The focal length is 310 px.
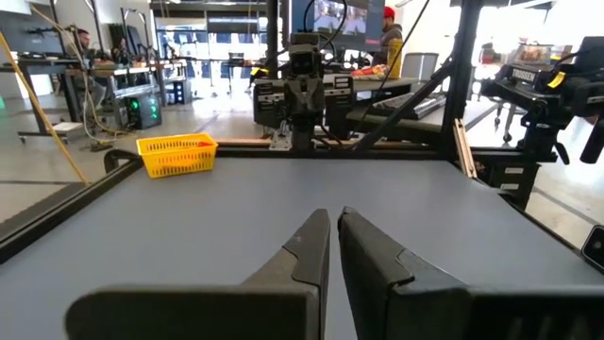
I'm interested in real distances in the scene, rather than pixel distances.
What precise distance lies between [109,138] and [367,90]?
3.982 metres

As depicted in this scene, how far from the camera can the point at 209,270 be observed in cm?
35.5

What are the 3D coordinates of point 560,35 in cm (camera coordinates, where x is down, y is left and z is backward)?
(-170.8, -317.5, -375.6)

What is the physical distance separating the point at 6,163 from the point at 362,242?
165.12 inches

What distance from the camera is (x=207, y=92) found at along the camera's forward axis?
550.1 cm

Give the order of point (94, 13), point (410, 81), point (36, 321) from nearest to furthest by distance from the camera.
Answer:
point (36, 321) < point (410, 81) < point (94, 13)

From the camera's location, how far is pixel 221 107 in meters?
5.581

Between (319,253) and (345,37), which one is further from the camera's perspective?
(345,37)

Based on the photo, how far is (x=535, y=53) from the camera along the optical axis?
3706mm

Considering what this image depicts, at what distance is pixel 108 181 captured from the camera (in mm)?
562

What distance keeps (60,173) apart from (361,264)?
3577mm

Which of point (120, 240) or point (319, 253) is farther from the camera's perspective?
point (120, 240)

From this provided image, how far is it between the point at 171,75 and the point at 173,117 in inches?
35.23

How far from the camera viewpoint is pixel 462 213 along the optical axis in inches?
19.50

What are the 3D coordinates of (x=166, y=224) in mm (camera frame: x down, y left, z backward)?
(76, 206, -454)

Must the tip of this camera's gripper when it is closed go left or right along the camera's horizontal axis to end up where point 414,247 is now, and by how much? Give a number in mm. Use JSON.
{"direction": "right", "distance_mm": 136}

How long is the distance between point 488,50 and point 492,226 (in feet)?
14.903

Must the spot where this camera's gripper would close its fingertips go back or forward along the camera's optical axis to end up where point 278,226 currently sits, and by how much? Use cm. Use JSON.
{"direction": "forward", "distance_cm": 34.3}

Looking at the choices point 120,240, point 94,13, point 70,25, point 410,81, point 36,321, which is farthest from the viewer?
point 94,13

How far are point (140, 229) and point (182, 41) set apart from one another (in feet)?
17.592

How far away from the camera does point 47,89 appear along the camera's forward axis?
4.313 meters

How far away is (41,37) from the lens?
3618 mm

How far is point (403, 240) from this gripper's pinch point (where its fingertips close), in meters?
0.345

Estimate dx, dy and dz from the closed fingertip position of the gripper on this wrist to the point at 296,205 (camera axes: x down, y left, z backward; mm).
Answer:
(35, 23, -406)

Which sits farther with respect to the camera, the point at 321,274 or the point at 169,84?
the point at 169,84

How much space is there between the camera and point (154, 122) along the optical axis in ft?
15.356

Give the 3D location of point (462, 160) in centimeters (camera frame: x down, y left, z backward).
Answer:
(-2.9, -35.6, -68.3)
